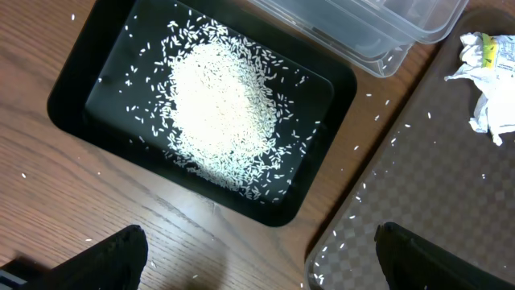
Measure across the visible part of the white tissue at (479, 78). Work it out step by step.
Actual size ≈ 11.6 cm
Edge pixels: (479, 33), (479, 132)
Apparent size = 132 − 33 = 99 px
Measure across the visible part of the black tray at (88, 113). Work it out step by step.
Actual size ≈ 27.6 cm
Edge pixels: (81, 34), (328, 150)
Apparent size = √((328 − 81)² + (150 − 34)²) = 273 px
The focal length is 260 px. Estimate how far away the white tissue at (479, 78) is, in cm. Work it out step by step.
Distance from the camera = focal length × actual size / apparent size = 260 × 11.6 / 99 = 30.5 cm
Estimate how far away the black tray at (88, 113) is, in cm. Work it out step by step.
Distance from the camera = focal length × actual size / apparent size = 260 × 27.6 / 273 = 26.3 cm
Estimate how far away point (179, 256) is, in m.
0.305
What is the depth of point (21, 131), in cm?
28.7
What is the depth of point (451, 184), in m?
0.323
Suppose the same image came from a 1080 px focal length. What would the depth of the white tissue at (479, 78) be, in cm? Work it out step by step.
Distance from the camera = focal length × actual size / apparent size = 1080 × 11.6 / 99 = 126.5 cm
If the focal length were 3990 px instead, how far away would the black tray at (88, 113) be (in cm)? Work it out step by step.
Distance from the camera = focal length × actual size / apparent size = 3990 × 27.6 / 273 = 403.4 cm
